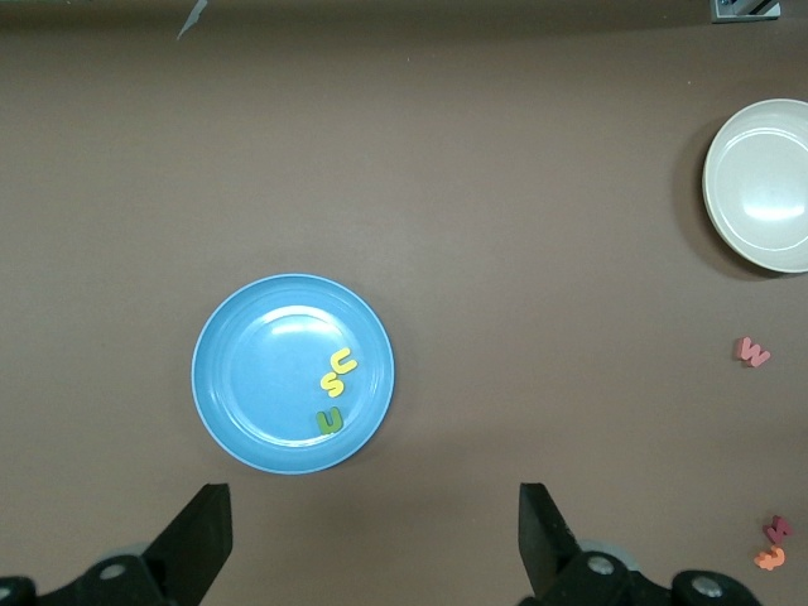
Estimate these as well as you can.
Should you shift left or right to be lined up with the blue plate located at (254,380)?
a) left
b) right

a

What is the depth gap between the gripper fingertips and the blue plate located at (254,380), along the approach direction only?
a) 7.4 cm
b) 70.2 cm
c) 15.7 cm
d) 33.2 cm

d

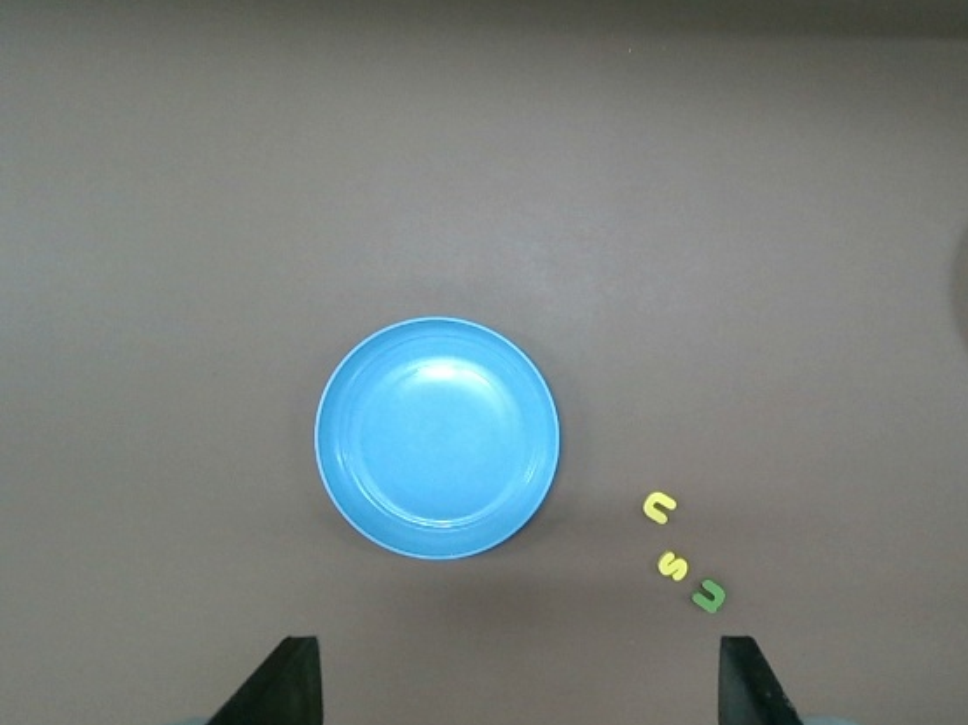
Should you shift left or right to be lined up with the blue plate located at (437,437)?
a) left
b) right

a

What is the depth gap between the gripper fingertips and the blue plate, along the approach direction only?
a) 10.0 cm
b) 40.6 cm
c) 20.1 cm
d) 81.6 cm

b

